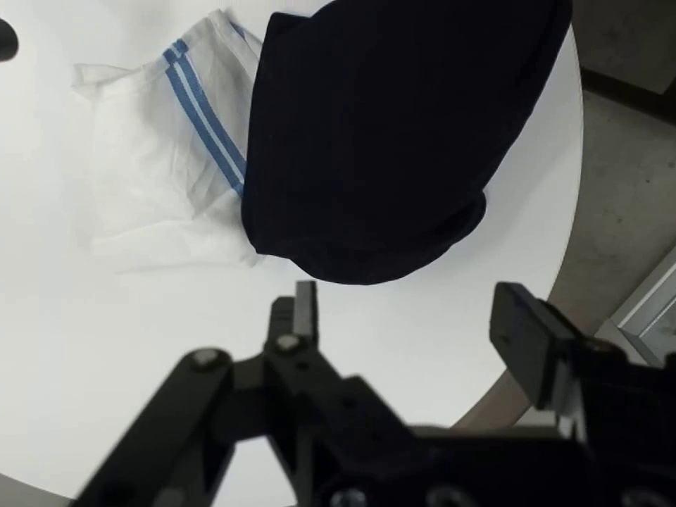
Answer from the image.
<question>Find the distance between pixel column 22, row 161 and the camera.</question>
<answer>47.7 centimeters</answer>
<question>Pixel column 160, row 407 nearer to the lens than pixel column 172, row 159? Reply YES or NO.</question>
<answer>YES</answer>
<question>I'm trying to figure out how much farther back pixel column 221, row 132 is than pixel column 301, row 377. Any idea?</question>
<answer>33.2 centimeters</answer>
<question>Estimate the camera's range to pixel column 387, row 36.</question>
<answer>38.0 centimeters</answer>
<question>How far does pixel column 615, row 289 lie from the point of view of this shot?</question>
<answer>136.3 centimeters</answer>
<question>dist pixel column 221, row 132 to pixel column 22, row 161?</question>
<answer>20.4 centimeters</answer>
